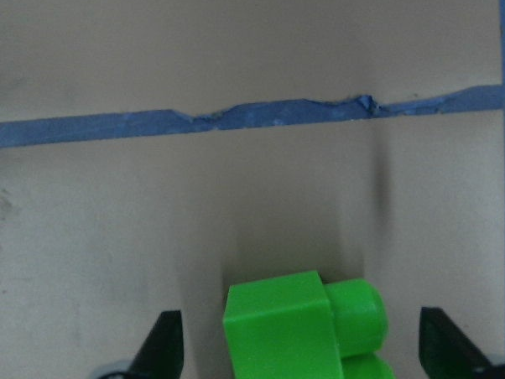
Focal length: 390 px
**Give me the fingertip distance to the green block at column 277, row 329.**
About 2.8 centimetres straight-line.

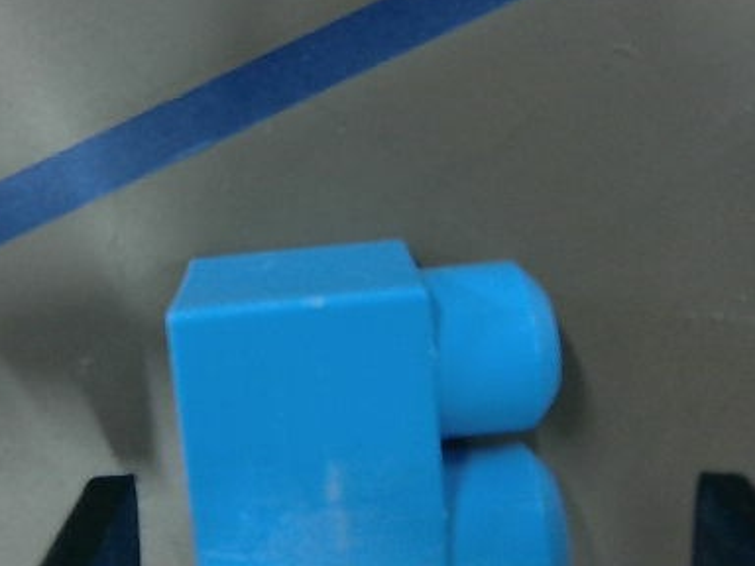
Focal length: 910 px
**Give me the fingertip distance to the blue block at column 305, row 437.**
About 3.9 centimetres straight-line.

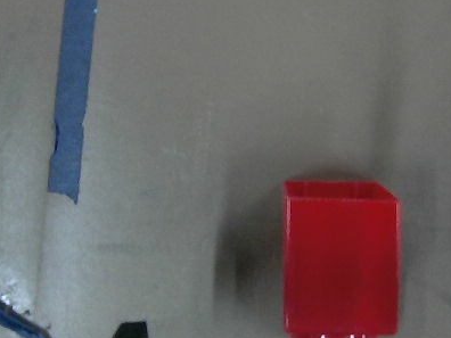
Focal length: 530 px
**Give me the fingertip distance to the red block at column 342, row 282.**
About 2.9 centimetres straight-line.

